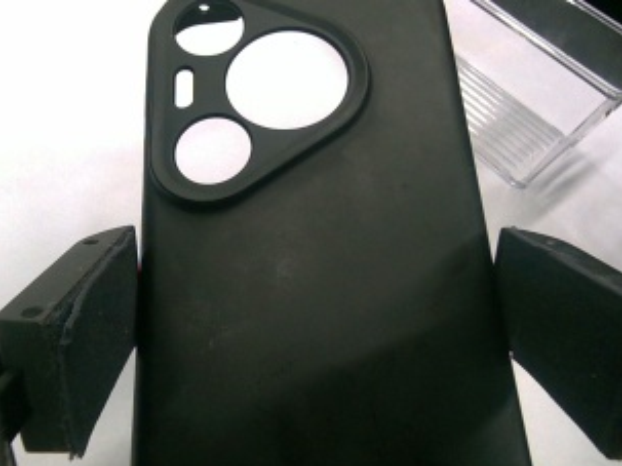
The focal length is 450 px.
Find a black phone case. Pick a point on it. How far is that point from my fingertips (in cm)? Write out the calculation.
Where the fingertips would meet: pixel (308, 254), depth ≈ 11.2 cm
Black phone case: pixel (325, 376), depth ≈ 8.8 cm
Ahead = object depth - fingertip depth = 8.8 - 11.2 = -2.4 cm
Right of the fingertips ≈ 0.1 cm
Down from the fingertips ≈ 2.4 cm
Straight-line distance = √(ahead² + right² + down²) = √((-2.4)² + 0.1² + 2.4²) = 3.4 cm
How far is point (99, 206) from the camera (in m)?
0.20
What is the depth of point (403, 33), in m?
0.11
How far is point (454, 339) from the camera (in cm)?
8.8
